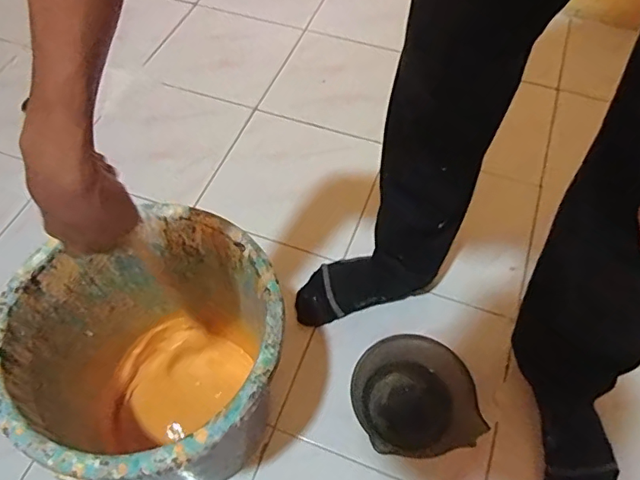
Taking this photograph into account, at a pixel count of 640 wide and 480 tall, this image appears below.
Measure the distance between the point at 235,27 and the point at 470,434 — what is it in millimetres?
1073

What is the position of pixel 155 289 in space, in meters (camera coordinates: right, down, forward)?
(-0.223, 0.067, 0.700)

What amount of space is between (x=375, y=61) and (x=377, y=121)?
181 mm

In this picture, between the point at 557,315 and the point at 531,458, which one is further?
the point at 531,458

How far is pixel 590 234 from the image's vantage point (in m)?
0.606

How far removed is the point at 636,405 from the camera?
830mm

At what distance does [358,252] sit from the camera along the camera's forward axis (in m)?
0.924

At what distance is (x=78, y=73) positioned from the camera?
11.54 inches

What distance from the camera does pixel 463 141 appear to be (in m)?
0.627

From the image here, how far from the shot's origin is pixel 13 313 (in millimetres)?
521

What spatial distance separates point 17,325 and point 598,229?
0.631 meters

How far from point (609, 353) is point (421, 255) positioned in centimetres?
26.2

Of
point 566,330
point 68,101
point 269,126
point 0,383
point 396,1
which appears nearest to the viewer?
point 68,101

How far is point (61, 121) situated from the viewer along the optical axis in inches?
11.90

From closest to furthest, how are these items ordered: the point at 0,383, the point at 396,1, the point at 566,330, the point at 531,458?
the point at 0,383 → the point at 566,330 → the point at 531,458 → the point at 396,1

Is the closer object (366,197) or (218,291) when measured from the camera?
(218,291)

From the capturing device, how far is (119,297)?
67.5cm

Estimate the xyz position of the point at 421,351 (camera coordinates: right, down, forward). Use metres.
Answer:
(0.150, 0.165, 0.773)

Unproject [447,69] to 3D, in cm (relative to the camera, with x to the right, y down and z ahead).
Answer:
(12.6, -16.9, 52.2)

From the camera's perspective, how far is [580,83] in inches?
45.29

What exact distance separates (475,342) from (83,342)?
58.7cm

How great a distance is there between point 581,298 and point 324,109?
2.244ft

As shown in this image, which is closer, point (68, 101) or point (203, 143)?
point (68, 101)
